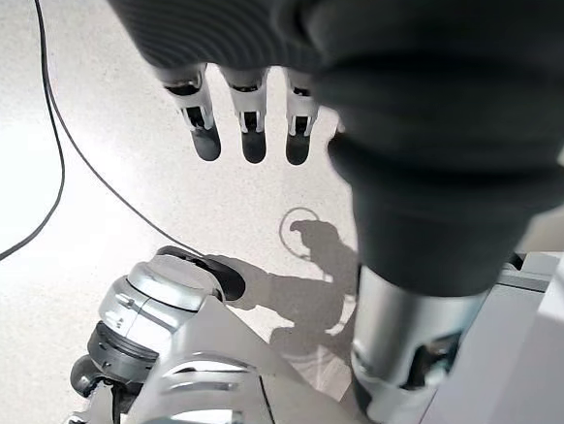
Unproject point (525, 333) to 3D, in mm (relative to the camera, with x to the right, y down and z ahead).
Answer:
(428, 215, 524)

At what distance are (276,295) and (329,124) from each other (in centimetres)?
45.3

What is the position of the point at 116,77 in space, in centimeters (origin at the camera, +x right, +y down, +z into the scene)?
(-33.4, -26.9, 62.3)

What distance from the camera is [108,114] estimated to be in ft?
1.998

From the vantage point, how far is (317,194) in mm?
755

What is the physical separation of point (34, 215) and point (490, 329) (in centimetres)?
89.4

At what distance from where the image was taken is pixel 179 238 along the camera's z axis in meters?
0.627

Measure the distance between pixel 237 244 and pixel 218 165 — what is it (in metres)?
0.183

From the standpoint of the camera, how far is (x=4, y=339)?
1.647 feet

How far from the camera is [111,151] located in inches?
23.73

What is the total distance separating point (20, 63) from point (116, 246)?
378mm

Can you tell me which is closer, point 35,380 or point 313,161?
point 35,380

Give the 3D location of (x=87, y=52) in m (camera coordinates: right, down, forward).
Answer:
(-0.384, -0.310, 0.611)

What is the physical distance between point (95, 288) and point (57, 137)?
0.298m

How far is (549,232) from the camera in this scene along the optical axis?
79.3cm

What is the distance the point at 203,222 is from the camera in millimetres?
650

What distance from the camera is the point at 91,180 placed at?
58.3 centimetres

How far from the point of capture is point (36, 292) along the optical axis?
0.528 metres

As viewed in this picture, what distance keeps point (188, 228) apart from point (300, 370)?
42.6 centimetres

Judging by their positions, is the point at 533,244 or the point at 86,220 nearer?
the point at 86,220
